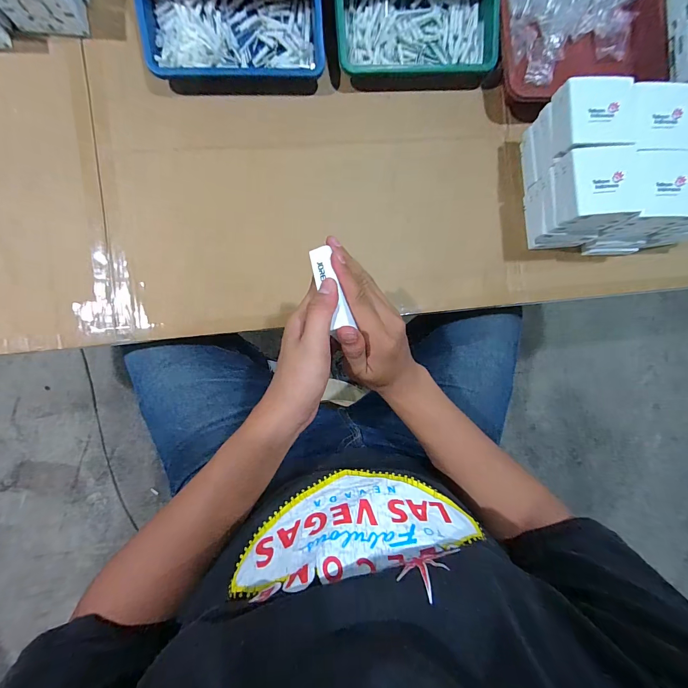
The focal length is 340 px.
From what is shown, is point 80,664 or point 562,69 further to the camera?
point 562,69

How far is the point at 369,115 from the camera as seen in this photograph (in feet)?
1.789

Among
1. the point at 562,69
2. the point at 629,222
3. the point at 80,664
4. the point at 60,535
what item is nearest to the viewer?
the point at 80,664

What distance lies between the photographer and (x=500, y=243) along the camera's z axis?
1.761 feet

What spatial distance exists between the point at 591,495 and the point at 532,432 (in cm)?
39.1

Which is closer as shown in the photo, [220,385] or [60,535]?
[220,385]

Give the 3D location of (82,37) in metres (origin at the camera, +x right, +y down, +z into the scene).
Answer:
(-0.362, -0.424, 0.465)

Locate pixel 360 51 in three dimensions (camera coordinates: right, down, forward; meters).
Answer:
(0.024, -0.424, 0.486)

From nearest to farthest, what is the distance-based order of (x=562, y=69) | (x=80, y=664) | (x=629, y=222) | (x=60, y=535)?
(x=80, y=664), (x=629, y=222), (x=562, y=69), (x=60, y=535)

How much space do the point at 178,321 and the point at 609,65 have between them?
0.786 metres

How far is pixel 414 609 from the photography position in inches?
8.54

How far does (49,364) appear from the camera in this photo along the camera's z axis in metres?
1.105

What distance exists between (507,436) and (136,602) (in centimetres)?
132.9

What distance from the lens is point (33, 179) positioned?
0.468 meters

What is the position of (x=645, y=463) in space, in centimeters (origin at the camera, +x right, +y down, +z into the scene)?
(124.1, 49.2, 137.9)

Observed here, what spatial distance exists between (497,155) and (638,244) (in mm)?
253

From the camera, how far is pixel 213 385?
0.482 m

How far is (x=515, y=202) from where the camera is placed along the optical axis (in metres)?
0.535

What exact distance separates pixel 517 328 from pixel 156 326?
59.4 cm

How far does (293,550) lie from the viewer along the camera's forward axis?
27.6 centimetres

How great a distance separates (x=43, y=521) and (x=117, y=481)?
0.853 feet

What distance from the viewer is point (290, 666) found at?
0.613 feet

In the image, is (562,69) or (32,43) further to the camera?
(562,69)
